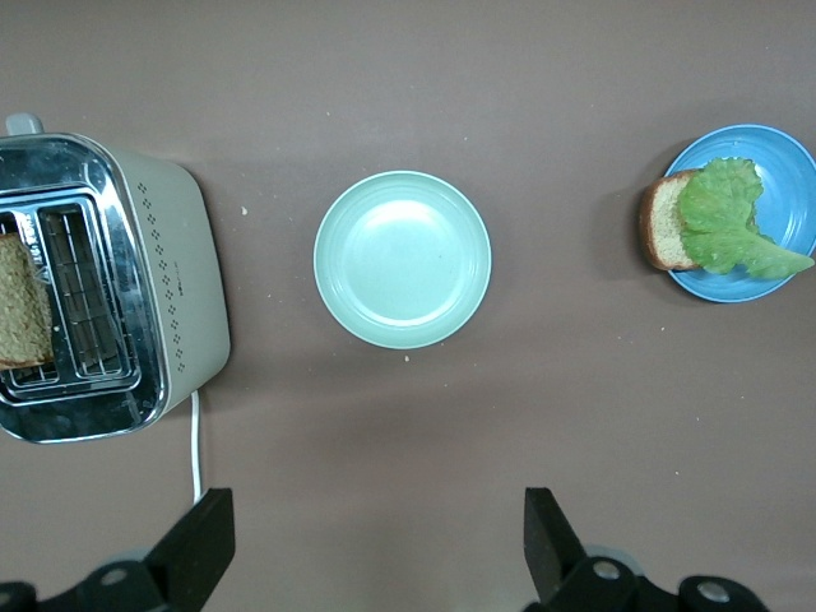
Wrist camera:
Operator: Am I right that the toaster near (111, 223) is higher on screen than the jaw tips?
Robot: yes
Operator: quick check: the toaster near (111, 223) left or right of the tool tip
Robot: left
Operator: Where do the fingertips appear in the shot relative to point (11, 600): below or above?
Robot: above
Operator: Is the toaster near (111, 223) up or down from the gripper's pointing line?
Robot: up
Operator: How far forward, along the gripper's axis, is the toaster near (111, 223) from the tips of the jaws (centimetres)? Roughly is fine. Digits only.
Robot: 23
